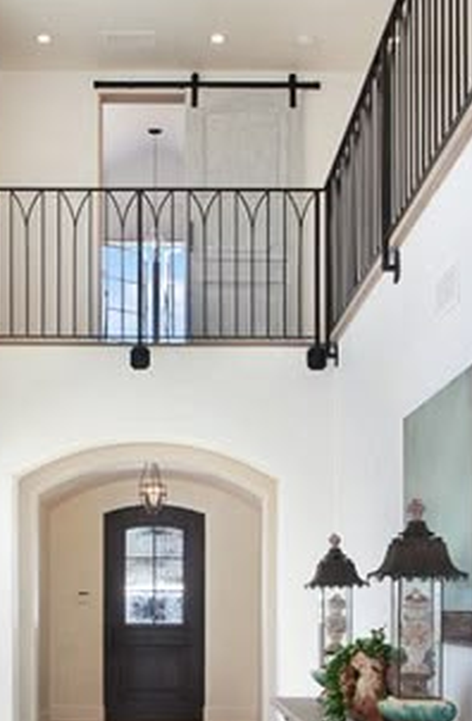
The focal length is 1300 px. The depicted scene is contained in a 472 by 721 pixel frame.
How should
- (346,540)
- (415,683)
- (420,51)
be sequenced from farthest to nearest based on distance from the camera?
(346,540)
(420,51)
(415,683)

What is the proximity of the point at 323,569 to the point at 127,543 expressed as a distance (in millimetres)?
7610

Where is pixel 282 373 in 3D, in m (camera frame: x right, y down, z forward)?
(0.32, 0.10, 9.23)

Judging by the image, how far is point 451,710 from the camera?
4.29 m

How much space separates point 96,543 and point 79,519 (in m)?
0.31

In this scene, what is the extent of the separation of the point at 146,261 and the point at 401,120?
4950 mm

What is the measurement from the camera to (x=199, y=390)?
30.2 ft

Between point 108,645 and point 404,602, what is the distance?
30.0 ft

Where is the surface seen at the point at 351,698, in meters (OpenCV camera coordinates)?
(0.45, 1.30, 4.95)

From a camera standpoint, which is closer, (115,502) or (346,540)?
(346,540)

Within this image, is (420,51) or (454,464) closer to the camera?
(454,464)

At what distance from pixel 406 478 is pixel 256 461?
10.6ft

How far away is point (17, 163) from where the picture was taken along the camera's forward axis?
10.9 metres

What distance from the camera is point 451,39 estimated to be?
17.7ft

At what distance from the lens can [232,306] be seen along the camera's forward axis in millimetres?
11259

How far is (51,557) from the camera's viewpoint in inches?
529

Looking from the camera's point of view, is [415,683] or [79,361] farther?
[79,361]

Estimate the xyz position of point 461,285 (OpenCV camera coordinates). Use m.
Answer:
(0.84, -0.27, 5.01)

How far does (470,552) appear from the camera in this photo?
15.1ft

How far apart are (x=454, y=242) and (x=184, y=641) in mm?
9223

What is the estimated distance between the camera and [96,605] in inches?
533

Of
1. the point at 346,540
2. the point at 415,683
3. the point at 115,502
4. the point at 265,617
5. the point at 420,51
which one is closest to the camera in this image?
the point at 415,683

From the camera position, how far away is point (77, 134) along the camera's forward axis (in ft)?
36.2
